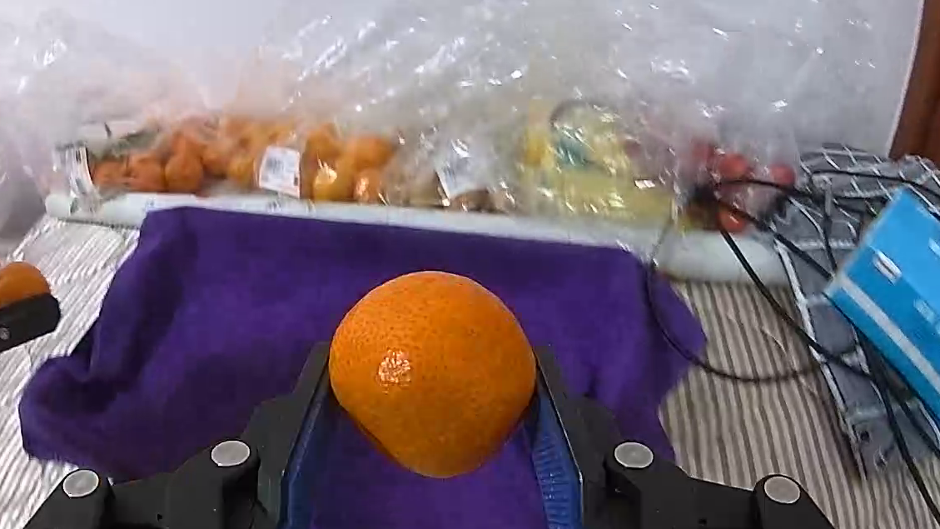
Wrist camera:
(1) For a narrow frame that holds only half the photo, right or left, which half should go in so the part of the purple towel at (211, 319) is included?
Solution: left
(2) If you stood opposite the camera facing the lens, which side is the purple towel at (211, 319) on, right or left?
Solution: right
